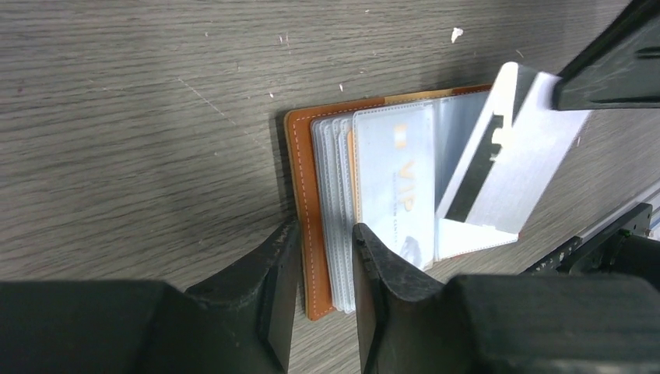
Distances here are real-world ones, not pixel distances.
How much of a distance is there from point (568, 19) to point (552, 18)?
2.2cm

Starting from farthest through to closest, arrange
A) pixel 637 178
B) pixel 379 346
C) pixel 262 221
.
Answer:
pixel 637 178
pixel 262 221
pixel 379 346

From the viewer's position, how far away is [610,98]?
155 mm

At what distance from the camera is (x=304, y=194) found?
0.146 meters

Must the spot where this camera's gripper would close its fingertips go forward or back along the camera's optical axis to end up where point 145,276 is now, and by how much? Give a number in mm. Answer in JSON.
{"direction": "back", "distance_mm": 24}

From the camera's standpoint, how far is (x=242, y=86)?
0.131 m

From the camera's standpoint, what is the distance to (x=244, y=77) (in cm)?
13.1

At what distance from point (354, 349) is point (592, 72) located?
7.25 inches

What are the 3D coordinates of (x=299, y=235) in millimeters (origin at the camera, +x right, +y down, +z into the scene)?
(-14, 21, 150)

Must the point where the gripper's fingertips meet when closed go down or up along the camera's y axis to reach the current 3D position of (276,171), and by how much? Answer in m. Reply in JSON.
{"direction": "up", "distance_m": 0.025}

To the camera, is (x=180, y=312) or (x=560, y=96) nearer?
(x=180, y=312)

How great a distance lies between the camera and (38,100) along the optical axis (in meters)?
0.100

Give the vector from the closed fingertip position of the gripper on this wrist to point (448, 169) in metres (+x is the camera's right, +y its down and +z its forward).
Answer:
(0.067, -0.029, 0.034)

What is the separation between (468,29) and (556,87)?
0.199 ft

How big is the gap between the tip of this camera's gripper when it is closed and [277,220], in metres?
0.021

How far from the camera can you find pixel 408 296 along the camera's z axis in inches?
2.55

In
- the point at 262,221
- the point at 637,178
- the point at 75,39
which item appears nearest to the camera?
the point at 75,39

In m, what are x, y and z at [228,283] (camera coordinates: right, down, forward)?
(-0.023, 0.022, 0.078)

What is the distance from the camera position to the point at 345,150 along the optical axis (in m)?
0.139

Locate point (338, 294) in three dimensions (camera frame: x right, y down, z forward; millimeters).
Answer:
(4, 51, 163)

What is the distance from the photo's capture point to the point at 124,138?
0.373ft

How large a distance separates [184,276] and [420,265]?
0.116 metres

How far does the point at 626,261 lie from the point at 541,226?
13.7 cm

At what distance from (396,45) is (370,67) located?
2.0 cm

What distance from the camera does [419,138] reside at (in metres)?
0.163

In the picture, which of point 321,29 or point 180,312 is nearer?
point 180,312

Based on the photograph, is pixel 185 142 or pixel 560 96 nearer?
pixel 185 142
